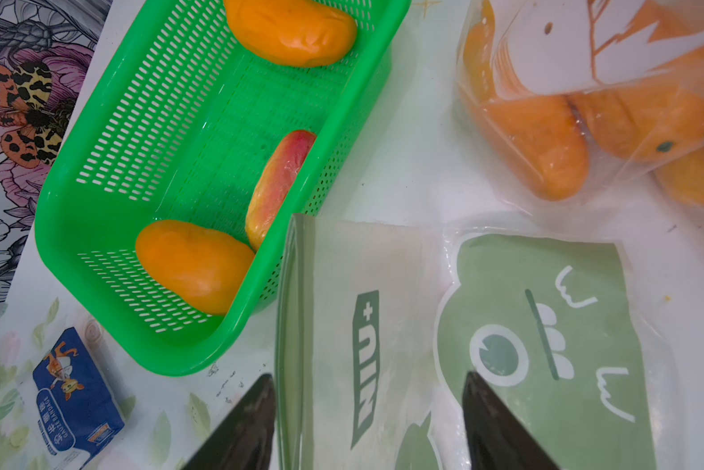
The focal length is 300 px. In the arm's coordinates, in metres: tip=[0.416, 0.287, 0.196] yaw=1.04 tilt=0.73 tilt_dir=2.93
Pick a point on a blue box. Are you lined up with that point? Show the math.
Blue box: at (73, 397)
Where the gripper would land, going straight down: (423, 325)
Gap right in the image ≈ -0.360 m
Gap up in the image ≈ -0.078 m
Image right, in the arm's axes = (cos(yaw), sin(yaw)) = (cos(1.04), sin(1.04)) = (0.506, 0.862)
Image up, in the arm's axes = (-sin(yaw), cos(yaw)) = (-0.862, 0.506)
Move = gap right · image right + gap up · image up = -0.360 · (0.506, 0.862) + (-0.078) · (-0.862, 0.506) = (-0.115, -0.350) m
Goal = tip + move = (0.416, 0.287) + (-0.115, -0.350) = (0.301, -0.063) m
Distance to move = √((-0.115)² + (-0.350)²) = 0.368 m
Lined up (within 0.02 m)? 0.368 ≥ 0.02, so no
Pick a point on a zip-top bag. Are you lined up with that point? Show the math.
Zip-top bag: at (546, 305)
Where the gripper would land, going straight down: (423, 325)
Gap right in the image ≈ 0.094 m
Gap up in the image ≈ 0.017 m
Image right, in the arm's axes = (cos(yaw), sin(yaw)) = (cos(1.04), sin(1.04)) = (0.506, 0.862)
Image up, in the arm's axes = (-sin(yaw), cos(yaw)) = (-0.862, 0.506)
Move = gap right · image right + gap up · image up = 0.094 · (0.506, 0.862) + 0.017 · (-0.862, 0.506) = (0.033, 0.090) m
Goal = tip + move = (0.416, 0.287) + (0.033, 0.090) = (0.449, 0.377) m
Distance to move = √(0.033² + 0.090²) = 0.096 m
Lined up (within 0.02 m)? 0.096 ≥ 0.02, so no
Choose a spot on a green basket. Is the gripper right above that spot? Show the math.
Green basket: at (142, 87)
Where the gripper would land, going straight down: (423, 325)
Gap right in the image ≈ -0.275 m
Gap up in the image ≈ 0.215 m
Image right, in the arm's axes = (cos(yaw), sin(yaw)) = (cos(1.04), sin(1.04)) = (0.506, 0.862)
Image up, in the arm's axes = (-sin(yaw), cos(yaw)) = (-0.862, 0.506)
Move = gap right · image right + gap up · image up = -0.275 · (0.506, 0.862) + 0.215 · (-0.862, 0.506) = (-0.324, -0.128) m
Goal = tip + move = (0.416, 0.287) + (-0.324, -0.128) = (0.092, 0.159) m
Distance to move = √((-0.324)² + (-0.128)²) = 0.348 m
Lined up (within 0.02 m)? 0.348 ≥ 0.02, so no
